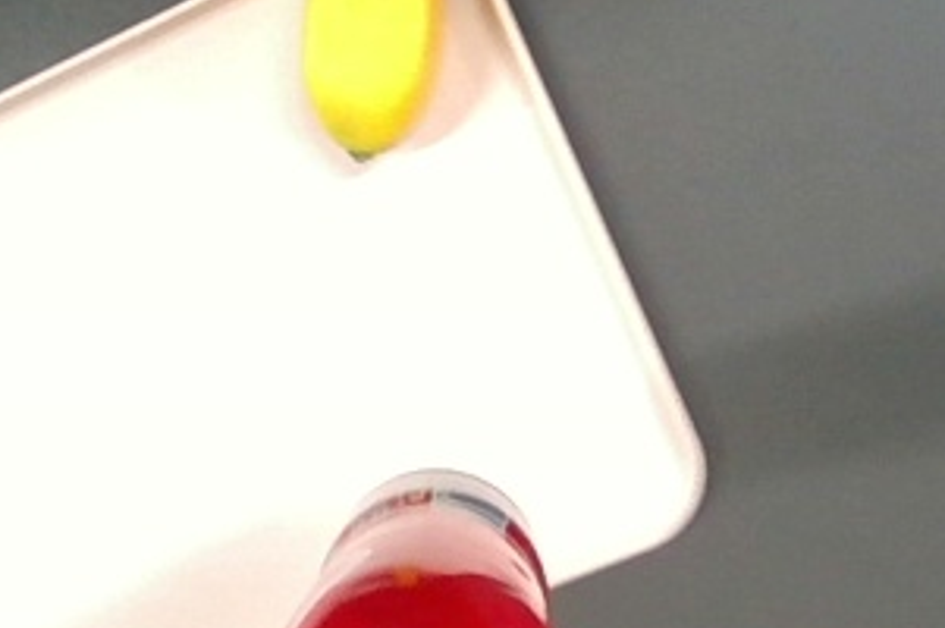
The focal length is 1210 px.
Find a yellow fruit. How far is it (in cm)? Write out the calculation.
Position in the image: (372, 36)
Edges: (301, 29), (442, 43)
Size in the image = √((442 − 301)² + (43 − 29)²) = 142 px
Actual size ≈ 4.7 cm
Distance from the camera = focal length × actual size ÷ size in the image = 1210 × 4.7 ÷ 142 = 40.0 cm
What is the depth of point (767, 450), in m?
0.471
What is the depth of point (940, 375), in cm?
46.0
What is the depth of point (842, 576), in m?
0.476
